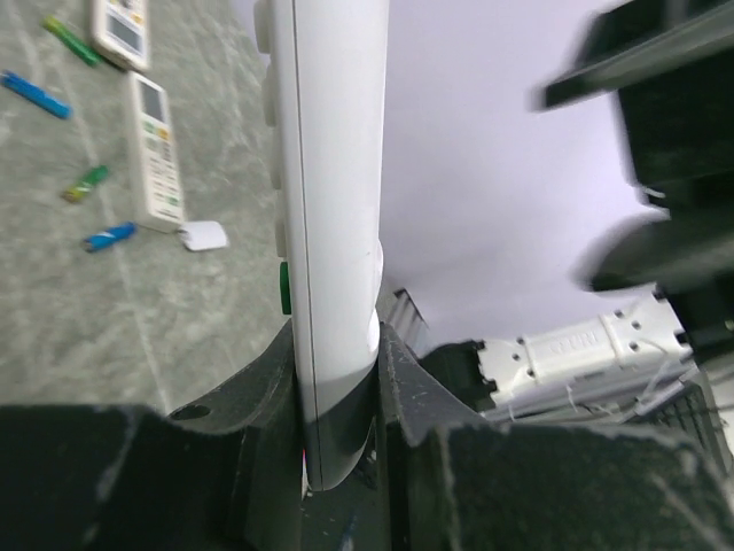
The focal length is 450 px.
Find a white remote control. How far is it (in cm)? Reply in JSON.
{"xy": [151, 142], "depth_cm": 38.0}
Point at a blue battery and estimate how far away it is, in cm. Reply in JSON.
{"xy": [98, 241], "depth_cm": 31.1}
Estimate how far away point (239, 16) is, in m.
0.682
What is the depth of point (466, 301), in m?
0.798
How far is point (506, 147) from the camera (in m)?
0.686
